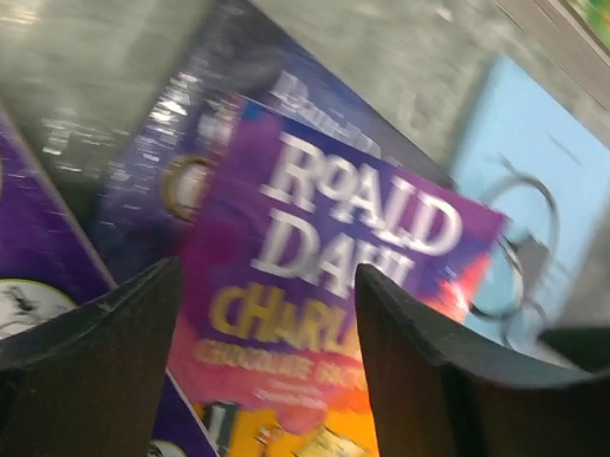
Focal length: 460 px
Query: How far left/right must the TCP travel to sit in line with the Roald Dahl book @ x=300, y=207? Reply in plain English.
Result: Estimate: 1.2cm right.
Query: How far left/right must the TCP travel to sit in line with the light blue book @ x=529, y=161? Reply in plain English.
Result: Estimate: 14.9cm right.
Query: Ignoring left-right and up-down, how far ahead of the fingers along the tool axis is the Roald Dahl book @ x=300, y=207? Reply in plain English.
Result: Still 3.3cm.
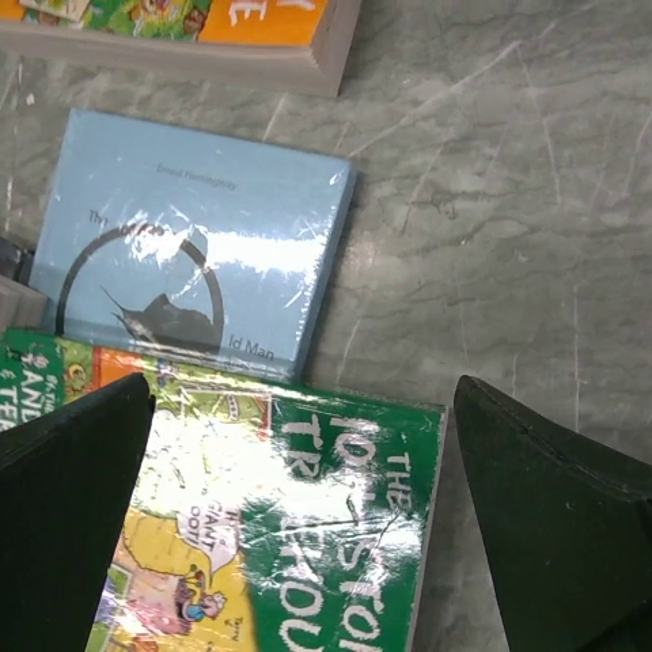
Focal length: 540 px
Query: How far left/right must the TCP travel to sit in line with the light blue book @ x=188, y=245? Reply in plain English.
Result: Estimate: 5.5cm left.
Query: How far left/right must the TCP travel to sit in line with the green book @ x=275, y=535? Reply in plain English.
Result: Estimate: 1.1cm left.
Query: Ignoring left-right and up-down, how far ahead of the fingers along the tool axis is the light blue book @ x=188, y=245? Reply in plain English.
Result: Still 9.9cm.
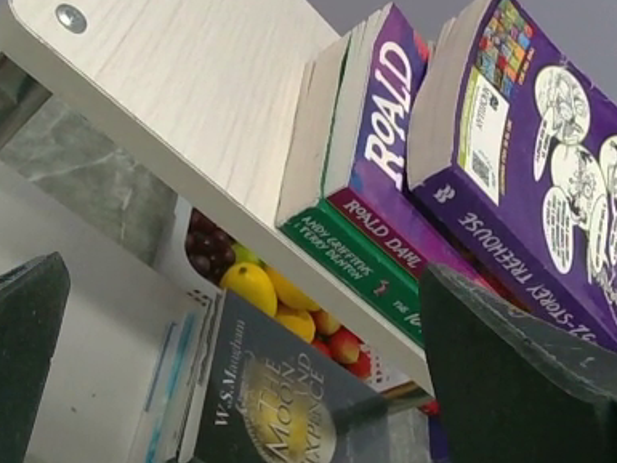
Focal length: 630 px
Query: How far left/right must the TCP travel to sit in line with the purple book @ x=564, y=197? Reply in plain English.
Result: Estimate: 14.6cm right.
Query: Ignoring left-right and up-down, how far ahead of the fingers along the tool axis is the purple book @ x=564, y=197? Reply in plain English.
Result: Still 11.0cm.
